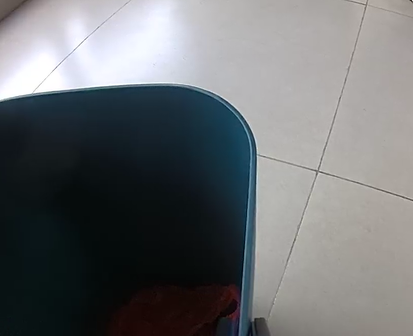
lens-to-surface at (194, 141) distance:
8.1 inches
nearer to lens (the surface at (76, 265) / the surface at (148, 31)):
the surface at (76, 265)
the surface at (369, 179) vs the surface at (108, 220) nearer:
the surface at (108, 220)
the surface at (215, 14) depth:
32.0 inches
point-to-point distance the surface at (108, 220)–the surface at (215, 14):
26.1 inches
